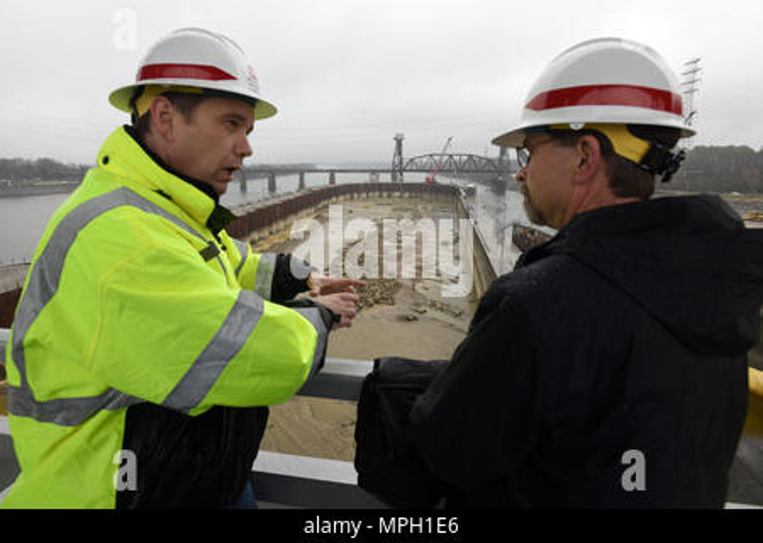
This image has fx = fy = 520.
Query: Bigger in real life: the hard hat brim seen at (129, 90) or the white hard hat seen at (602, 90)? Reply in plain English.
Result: It'd be the hard hat brim.
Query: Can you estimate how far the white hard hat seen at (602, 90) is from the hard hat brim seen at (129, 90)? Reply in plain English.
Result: About 780 mm apart.
